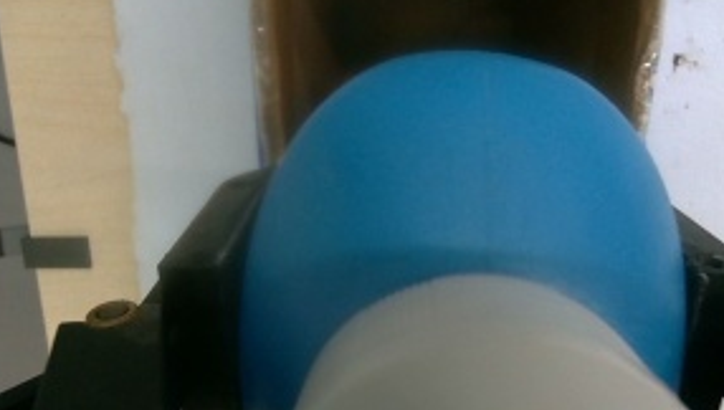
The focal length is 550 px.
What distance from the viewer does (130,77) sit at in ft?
1.050

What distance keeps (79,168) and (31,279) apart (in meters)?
0.921

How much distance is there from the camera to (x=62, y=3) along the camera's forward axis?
1.061 ft

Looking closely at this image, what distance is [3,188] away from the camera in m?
1.077

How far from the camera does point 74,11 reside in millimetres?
324

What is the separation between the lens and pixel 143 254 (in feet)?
1.147

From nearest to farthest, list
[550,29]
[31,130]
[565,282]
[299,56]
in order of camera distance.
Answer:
[565,282]
[299,56]
[550,29]
[31,130]

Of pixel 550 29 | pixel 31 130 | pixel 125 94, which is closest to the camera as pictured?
pixel 550 29

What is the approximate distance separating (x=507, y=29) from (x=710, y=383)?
0.792 ft

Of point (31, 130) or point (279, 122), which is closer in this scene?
point (279, 122)

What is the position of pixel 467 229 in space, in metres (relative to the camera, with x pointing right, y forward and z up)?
(0.012, 0.065, -0.003)

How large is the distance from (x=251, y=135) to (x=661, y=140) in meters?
0.228

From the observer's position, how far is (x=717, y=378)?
0.076 meters

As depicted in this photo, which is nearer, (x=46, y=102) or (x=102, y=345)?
(x=102, y=345)

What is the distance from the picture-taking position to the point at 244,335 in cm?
7.6

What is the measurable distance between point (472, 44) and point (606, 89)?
0.474ft

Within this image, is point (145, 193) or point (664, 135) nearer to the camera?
point (664, 135)

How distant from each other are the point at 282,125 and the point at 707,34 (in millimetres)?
251

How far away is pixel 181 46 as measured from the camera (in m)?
0.312

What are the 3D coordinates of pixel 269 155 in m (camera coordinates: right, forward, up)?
(-0.024, 0.145, 0.013)

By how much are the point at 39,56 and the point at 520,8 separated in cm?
28.2

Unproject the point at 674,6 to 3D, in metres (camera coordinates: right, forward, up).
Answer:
(0.163, 0.278, 0.104)

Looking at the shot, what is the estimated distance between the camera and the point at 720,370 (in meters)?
0.075
